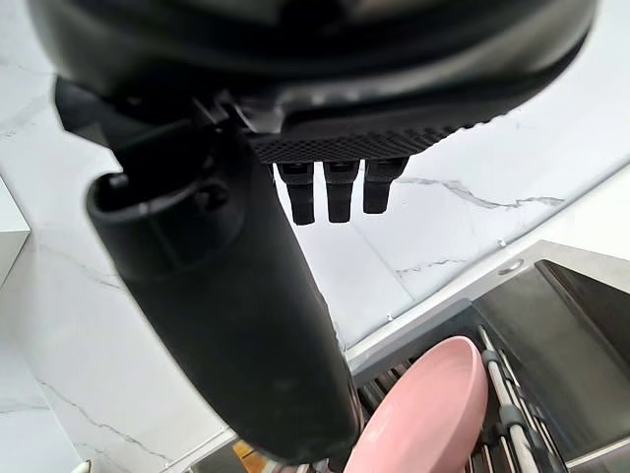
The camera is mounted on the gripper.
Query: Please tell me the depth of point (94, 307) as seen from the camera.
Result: About 78.8 centimeters
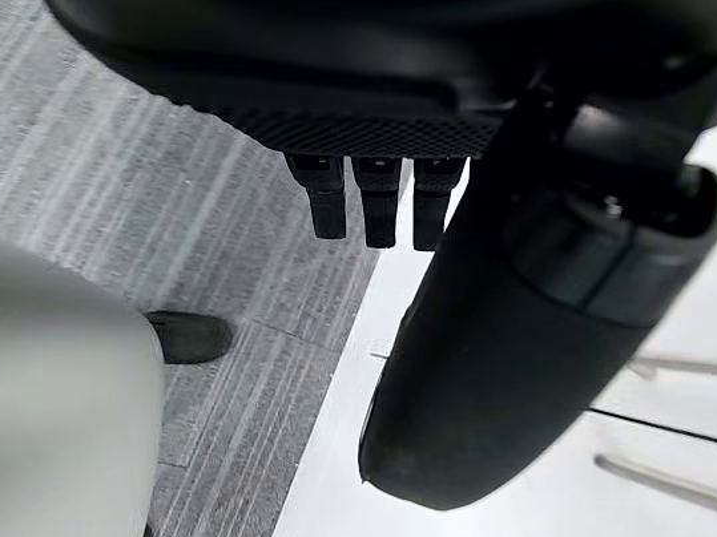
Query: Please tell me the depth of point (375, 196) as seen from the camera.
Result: About 15.1 centimeters
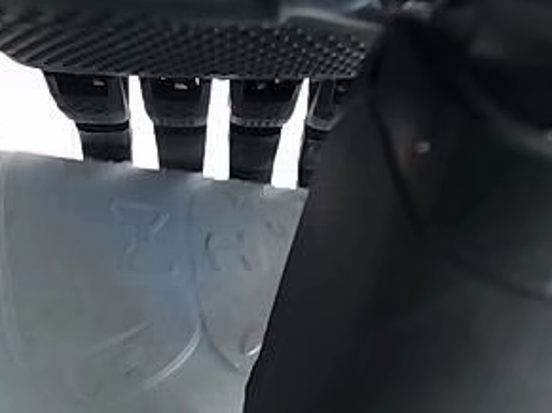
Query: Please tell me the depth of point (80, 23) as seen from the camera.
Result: About 7.1 centimeters
